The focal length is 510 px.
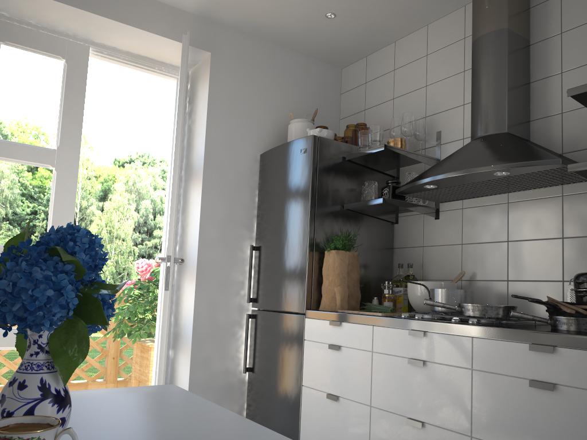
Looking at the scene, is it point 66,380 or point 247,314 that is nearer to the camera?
point 66,380

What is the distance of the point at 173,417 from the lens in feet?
3.34

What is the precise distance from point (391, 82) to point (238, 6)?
1062 mm

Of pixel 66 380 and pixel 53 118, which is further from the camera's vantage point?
pixel 53 118

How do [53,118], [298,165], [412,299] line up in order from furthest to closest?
1. [53,118]
2. [298,165]
3. [412,299]

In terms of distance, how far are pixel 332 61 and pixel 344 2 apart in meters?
0.74

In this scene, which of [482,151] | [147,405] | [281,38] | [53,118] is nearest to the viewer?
[147,405]

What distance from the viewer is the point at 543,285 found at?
7.63 ft

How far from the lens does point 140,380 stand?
176 inches

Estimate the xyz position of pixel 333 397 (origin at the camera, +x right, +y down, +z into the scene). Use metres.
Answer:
(0.19, 0.76, 2.43)

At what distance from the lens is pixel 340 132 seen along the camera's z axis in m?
3.67

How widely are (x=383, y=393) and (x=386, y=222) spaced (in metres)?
1.20

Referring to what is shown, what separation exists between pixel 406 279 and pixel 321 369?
714 mm

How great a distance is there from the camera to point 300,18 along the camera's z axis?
307cm

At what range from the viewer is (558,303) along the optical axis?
6.20 ft

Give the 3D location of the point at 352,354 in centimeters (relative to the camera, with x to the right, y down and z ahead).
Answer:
(28, 53, 237)

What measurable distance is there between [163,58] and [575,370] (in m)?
2.84

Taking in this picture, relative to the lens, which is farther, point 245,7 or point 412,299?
point 245,7

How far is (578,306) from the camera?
5.79 ft

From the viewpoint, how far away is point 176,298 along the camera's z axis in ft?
10.5

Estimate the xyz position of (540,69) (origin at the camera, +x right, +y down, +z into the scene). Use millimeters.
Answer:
(1187, -820, 2437)

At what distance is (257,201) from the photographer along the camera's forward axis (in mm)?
3243

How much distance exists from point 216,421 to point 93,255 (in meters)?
0.42
